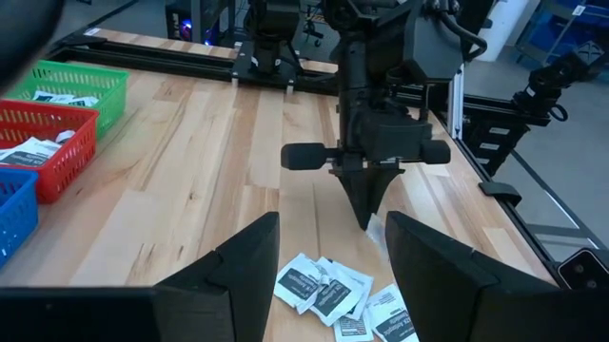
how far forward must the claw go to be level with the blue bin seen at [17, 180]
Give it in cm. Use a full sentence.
The gripper's remaining advance to be level with the blue bin seen at [17, 180] is 15.5 cm.
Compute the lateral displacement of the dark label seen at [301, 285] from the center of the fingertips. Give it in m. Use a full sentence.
To line the gripper up with the dark label seen at [301, 285], it needs to move 0.016 m left.
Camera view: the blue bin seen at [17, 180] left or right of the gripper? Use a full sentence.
With the gripper as reference, the blue bin seen at [17, 180] sits to the left.
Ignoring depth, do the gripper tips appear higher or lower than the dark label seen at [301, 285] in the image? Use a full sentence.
In the image, the gripper tips appear higher than the dark label seen at [301, 285].
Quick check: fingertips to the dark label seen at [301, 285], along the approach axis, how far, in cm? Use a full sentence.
The gripper's remaining advance to be level with the dark label seen at [301, 285] is 14.1 cm.
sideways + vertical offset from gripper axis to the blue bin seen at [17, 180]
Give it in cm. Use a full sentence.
To line the gripper up with the blue bin seen at [17, 180] in its own frame, it should move 26.7 cm left and 4.2 cm down.
